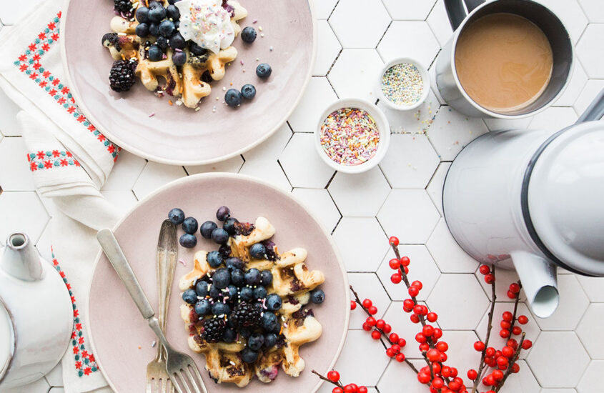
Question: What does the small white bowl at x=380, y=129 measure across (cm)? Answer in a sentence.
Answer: The physical width of the small white bowl at x=380, y=129 comes out to 6.8 centimetres.

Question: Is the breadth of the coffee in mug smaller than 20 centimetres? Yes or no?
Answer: yes

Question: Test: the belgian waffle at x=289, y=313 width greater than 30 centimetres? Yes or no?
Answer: no

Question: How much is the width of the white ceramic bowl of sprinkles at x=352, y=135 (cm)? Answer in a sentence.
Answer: The width of the white ceramic bowl of sprinkles at x=352, y=135 is 6.9 centimetres.

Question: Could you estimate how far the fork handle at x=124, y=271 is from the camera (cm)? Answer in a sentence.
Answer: The z-distance from the camera to the fork handle at x=124, y=271 is 60.9 centimetres.

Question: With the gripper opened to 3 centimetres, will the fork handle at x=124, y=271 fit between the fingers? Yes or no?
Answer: yes

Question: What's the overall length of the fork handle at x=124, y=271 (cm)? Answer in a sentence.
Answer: End to end, the fork handle at x=124, y=271 spans about 8.8 centimetres.

